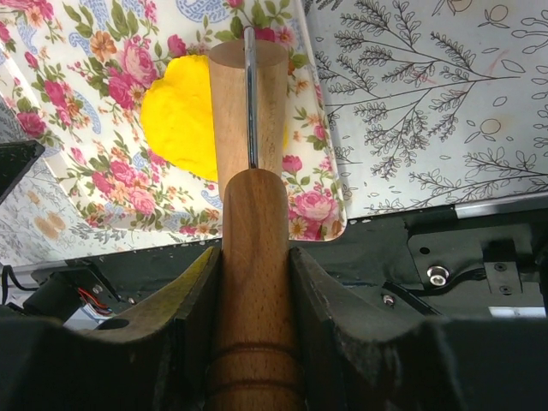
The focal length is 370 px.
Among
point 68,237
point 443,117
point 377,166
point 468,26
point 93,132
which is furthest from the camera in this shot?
point 68,237

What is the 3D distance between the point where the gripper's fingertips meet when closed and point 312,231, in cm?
13.9

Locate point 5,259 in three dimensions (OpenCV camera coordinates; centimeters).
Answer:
(-47.6, 9.6, 62.9)

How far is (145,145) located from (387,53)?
20.1cm

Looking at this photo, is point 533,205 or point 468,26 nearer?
point 468,26

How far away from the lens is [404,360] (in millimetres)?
44

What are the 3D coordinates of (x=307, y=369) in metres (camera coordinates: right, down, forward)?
(0.010, 0.047, 0.107)

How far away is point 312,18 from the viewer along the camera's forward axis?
7.91 inches

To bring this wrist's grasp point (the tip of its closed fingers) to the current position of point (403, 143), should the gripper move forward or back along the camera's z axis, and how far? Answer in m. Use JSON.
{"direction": "forward", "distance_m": 0.073}

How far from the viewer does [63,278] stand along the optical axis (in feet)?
1.74

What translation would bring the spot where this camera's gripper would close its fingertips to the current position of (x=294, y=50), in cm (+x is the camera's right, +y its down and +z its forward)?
(1.9, -10.8, 6.3)

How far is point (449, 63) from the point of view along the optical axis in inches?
7.43

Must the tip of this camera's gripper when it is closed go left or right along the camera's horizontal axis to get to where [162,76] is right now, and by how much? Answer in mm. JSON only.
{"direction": "left", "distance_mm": 71}

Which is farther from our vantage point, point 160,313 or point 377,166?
point 377,166

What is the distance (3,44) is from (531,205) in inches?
16.12

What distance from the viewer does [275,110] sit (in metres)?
0.18

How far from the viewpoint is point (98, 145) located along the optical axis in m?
0.33

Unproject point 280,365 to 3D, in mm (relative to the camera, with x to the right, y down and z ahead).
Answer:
(2, 44, 101)

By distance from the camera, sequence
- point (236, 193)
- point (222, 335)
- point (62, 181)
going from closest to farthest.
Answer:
point (222, 335)
point (236, 193)
point (62, 181)

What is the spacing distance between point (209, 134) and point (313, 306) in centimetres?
18.8

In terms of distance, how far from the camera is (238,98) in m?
0.18

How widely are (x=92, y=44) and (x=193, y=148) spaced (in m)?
0.11

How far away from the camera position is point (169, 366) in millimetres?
70

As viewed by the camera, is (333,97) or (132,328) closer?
(132,328)

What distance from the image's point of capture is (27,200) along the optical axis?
45.9 cm

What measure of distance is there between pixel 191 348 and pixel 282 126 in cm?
13.6

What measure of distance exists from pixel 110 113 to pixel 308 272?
0.837ft
